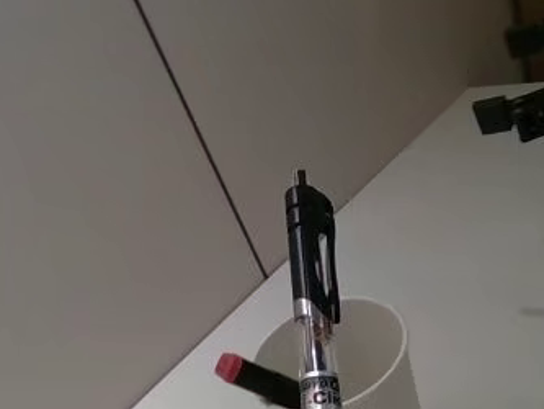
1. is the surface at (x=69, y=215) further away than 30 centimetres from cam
yes
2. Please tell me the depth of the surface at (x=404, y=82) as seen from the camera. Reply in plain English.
The camera is 75.5 centimetres from the surface at (x=404, y=82).
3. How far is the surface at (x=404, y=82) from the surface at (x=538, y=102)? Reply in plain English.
Just about 43.0 centimetres.
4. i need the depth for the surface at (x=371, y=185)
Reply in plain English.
Its depth is about 70.8 centimetres.
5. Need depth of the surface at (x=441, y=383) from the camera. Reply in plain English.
Maybe 42.0 centimetres.
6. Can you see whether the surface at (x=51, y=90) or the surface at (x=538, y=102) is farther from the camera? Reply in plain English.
The more distant is the surface at (x=51, y=90).
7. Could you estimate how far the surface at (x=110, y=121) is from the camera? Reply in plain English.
That's 50.1 centimetres.
